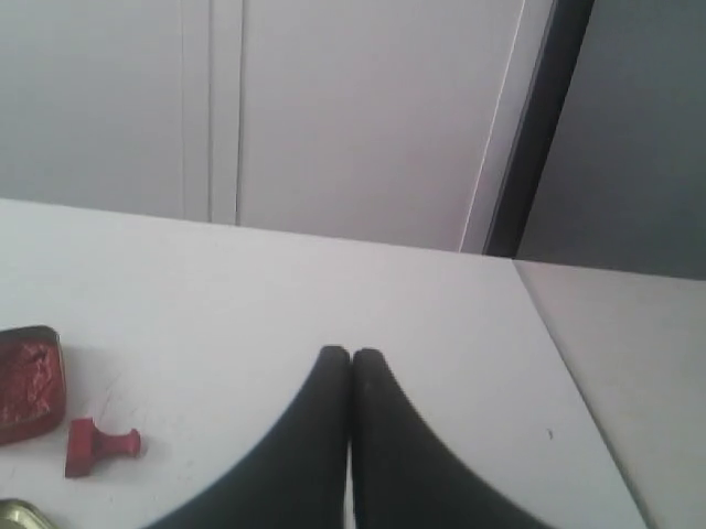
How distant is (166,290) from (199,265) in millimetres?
67

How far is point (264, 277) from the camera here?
690 millimetres

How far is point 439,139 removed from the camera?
0.887 m

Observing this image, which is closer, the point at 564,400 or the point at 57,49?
the point at 564,400

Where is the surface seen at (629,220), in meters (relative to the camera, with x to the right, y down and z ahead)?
(0.469, -0.038, 0.925)

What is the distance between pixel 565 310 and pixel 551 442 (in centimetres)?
23.8

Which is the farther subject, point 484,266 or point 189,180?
point 189,180

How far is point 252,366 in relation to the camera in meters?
0.545

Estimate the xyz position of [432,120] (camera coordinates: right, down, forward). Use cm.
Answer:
(13.1, -19.8, 87.7)

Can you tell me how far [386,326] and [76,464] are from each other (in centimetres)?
33.3

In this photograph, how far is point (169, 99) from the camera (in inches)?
34.91

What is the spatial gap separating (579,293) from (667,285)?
0.150 metres

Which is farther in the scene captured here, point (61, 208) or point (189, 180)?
point (189, 180)

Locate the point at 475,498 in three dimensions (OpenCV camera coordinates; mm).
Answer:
(14, 28, 60)

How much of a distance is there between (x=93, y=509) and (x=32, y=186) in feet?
2.449

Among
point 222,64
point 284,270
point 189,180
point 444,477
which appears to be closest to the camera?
point 444,477

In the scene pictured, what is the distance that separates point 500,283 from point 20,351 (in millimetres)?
558

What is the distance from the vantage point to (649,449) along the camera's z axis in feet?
1.651

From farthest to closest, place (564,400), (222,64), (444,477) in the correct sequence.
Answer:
(222,64), (564,400), (444,477)

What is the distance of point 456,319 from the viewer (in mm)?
652

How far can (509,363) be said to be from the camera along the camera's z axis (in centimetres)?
58.9

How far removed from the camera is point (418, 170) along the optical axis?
0.908m

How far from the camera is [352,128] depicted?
2.915ft
